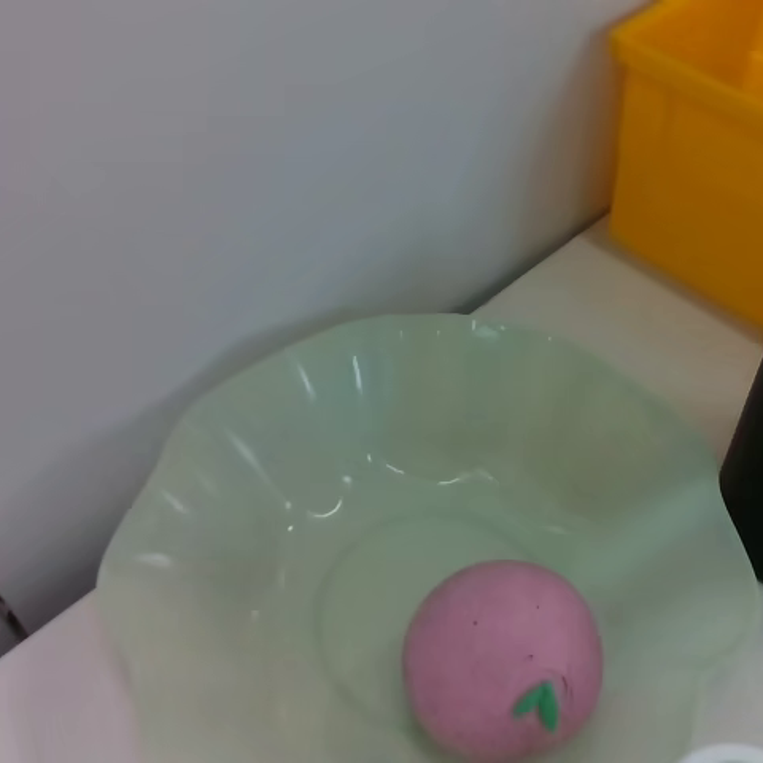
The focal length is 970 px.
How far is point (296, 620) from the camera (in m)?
0.37
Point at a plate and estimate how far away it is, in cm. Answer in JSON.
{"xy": [299, 479], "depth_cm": 39.8}
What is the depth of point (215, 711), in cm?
33.3
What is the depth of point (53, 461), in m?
0.36
